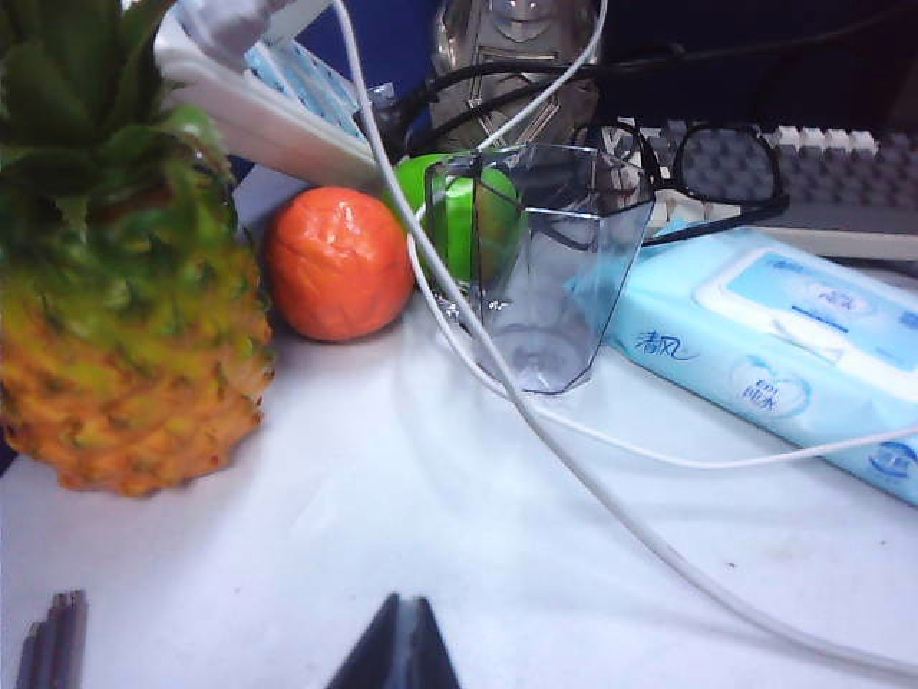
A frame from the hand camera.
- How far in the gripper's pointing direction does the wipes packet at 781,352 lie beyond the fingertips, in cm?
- Close to 19.3 cm.
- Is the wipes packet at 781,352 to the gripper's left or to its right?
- Right, that's it.
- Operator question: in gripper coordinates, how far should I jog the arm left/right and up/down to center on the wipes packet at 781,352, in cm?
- It's 14.7 cm right and 6.6 cm down in the gripper's frame.
